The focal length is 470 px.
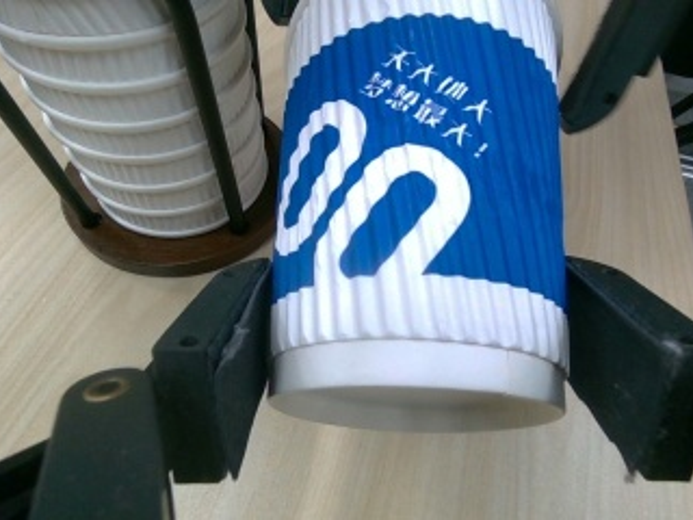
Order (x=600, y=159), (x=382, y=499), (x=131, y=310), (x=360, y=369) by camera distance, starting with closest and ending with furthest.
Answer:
(x=360, y=369)
(x=382, y=499)
(x=131, y=310)
(x=600, y=159)

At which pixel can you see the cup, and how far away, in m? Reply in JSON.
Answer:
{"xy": [414, 217], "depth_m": 0.068}

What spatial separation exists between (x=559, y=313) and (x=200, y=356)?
0.05m

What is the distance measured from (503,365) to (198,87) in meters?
0.12

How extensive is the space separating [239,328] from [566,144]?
26.3cm

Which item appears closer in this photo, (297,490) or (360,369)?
(360,369)

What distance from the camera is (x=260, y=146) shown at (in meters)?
0.21

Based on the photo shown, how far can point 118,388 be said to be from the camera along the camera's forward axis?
6.4 cm

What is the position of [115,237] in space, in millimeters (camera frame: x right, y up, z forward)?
(-99, 10, 205)

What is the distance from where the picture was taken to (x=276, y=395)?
77 millimetres

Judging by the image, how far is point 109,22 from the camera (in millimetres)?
126

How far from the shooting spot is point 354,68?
0.252 feet

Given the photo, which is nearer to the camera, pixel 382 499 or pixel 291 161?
pixel 291 161

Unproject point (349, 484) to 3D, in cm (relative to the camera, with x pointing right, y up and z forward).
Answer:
(0.1, -7.9, 16.5)

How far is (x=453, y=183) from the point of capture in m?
0.07

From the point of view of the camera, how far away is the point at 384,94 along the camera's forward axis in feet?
0.24

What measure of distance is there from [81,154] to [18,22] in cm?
5.3

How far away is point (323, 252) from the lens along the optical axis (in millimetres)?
71
